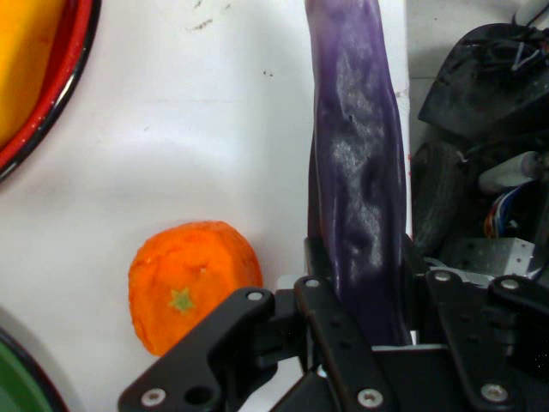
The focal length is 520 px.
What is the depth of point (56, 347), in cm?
24.8
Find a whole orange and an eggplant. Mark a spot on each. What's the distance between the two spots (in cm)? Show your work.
Whole orange: pixel (194, 283), depth ≈ 20.3 cm
Eggplant: pixel (356, 180), depth ≈ 17.6 cm
Difference across the image ≈ 7.1 cm
Depth difference = 20.3 - 17.6 = 2.7 cm
Straight-line distance = sqrt(difference across the image^2 + depth difference^2) = sqrt(7.1^2 + 2.7^2) = 7.6 cm
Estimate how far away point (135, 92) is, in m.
0.26
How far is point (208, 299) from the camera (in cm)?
20.3
